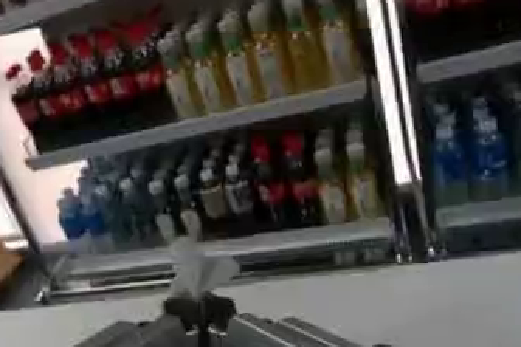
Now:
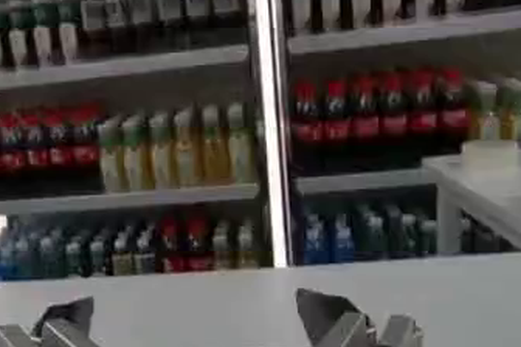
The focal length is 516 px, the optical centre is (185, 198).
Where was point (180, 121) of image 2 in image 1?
[255, 17]
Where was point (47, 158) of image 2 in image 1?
[107, 92]
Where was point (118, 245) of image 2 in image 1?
[205, 177]
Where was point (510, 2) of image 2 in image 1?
out of view
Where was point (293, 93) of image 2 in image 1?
out of view
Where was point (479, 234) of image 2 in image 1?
out of view
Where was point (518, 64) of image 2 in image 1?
out of view
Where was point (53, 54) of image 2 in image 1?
out of view
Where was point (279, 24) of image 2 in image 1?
out of view
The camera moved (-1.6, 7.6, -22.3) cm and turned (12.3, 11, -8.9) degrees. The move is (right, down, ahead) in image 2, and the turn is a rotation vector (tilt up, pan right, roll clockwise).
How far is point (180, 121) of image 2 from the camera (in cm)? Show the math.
Match in image 1: (255, 17)
Lens distortion: small
Without the rotation = (255, 17) rotated by (-12.3, -11, 8.9) degrees = (172, 140)
Shift in y = 140 - 121 = 19 px
Pixels from centre = 140 - 198 = -58 px
Depth = (focal length · move down - pixels from centre · move ahead) / shift = (516 · 7.6 - (-58) · (-22.3)) / 19 = (3921.6 - 1293.4) / 19 = 2628.2 / 19 = 138.3 cm
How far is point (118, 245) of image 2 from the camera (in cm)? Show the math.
Match in image 1: (205, 177)
Lens distortion: small
Without the rotation = (205, 177) rotated by (-12.3, -11, 8.9) degrees = (99, 285)
Shift in y = 285 - 245 = 40 px
Pixels from centre = 285 - 198 = 87 px
Depth = (focal length · move down - pixels from centre · move ahead) / shift = (516 · 7.6 - 87 · (-22.3)) / 40 = (3921.6 - (-1940.1)) / 40 = 5861.7 / 40 = 146.5 cm
